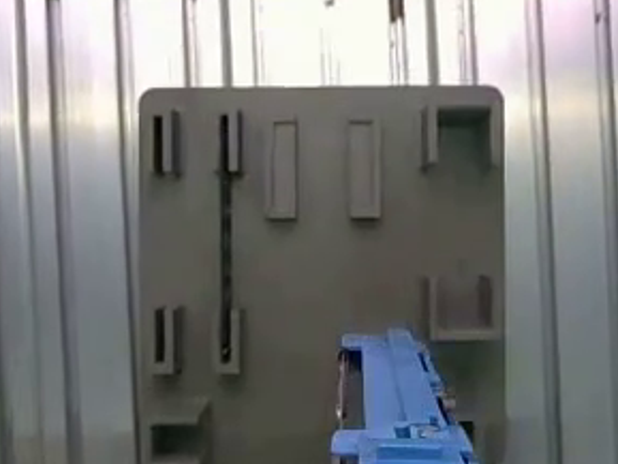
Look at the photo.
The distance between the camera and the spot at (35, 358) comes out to 51 cm.
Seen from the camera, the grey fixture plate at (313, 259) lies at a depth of 49 cm.
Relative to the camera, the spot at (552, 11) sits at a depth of 49 cm.
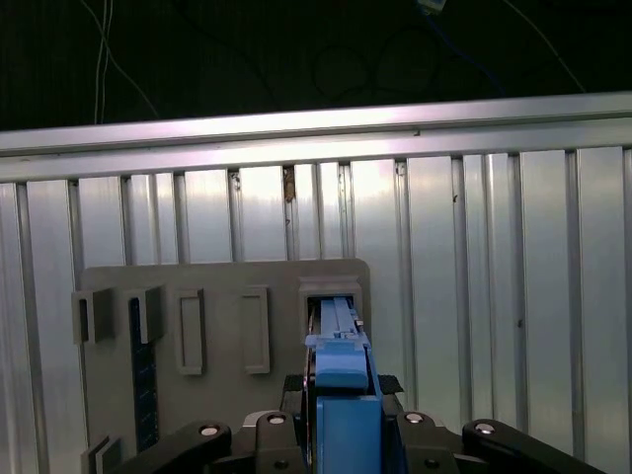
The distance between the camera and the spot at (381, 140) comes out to 28 cm.
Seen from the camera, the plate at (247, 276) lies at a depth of 28 cm.
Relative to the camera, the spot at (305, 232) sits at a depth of 28 cm.
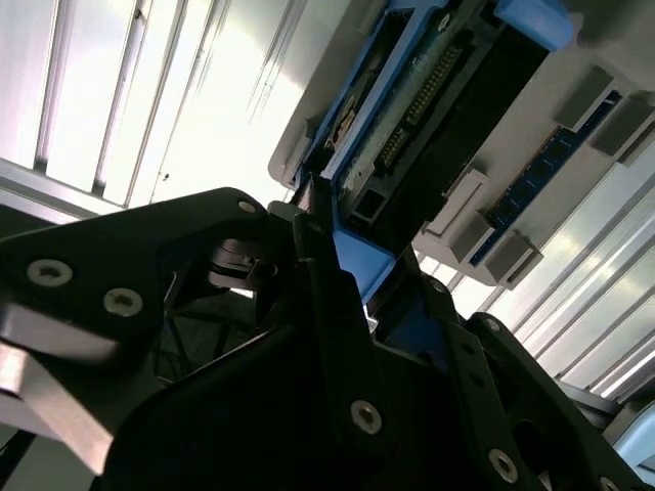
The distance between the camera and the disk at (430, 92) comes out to 11 cm.
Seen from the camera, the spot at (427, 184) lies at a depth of 11 cm.
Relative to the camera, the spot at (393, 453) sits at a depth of 6 cm.
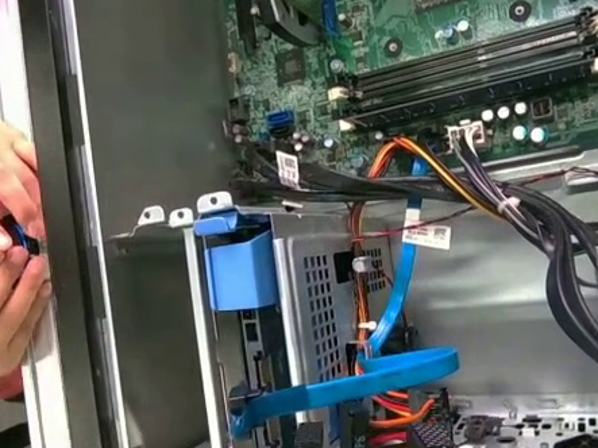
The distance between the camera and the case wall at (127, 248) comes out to 26 cm.
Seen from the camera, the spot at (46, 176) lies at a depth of 24 cm.
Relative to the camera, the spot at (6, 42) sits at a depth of 53 cm.
